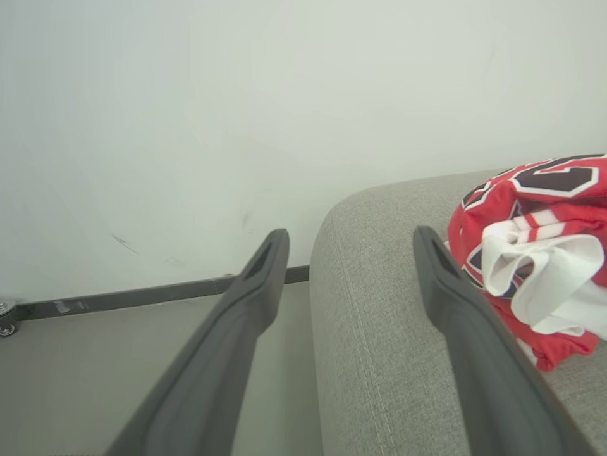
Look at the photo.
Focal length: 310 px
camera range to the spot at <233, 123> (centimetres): 64
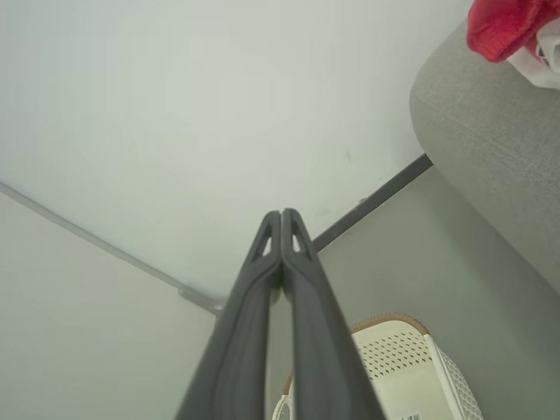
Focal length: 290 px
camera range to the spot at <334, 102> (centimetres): 76
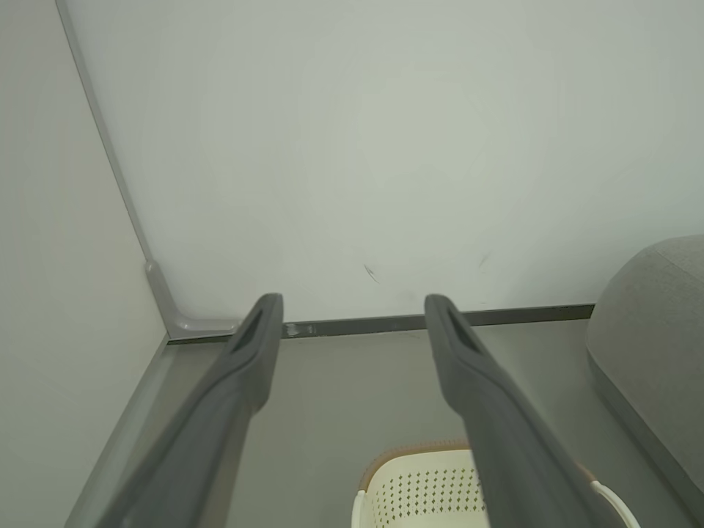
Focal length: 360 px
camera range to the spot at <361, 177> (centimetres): 77
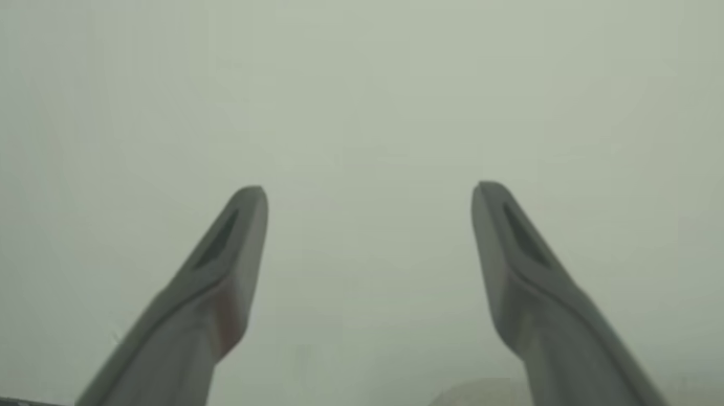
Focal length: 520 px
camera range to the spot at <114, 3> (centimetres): 69
